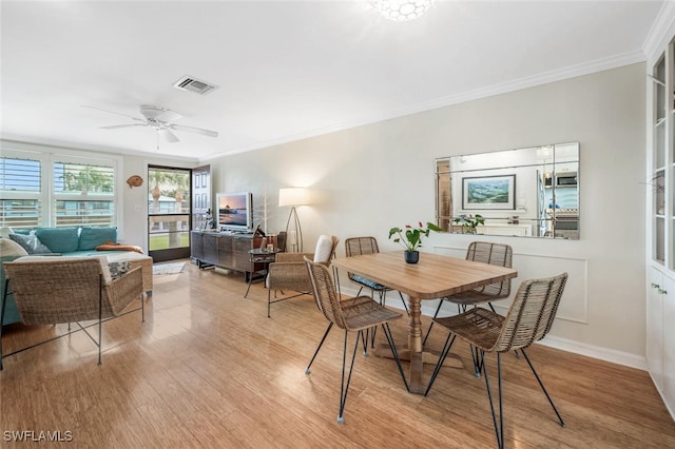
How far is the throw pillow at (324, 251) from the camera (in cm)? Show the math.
Edges: (326, 234), (321, 263)
Real span ~ 34.1 cm
Apparent span = sqrt((326 - 321)**2 + (263 - 234)**2) = 29 px
Focal length ~ 290 px
Distance from the camera = focal length * real span / apparent span = 290 * 34.1 / 29 = 341.0 cm
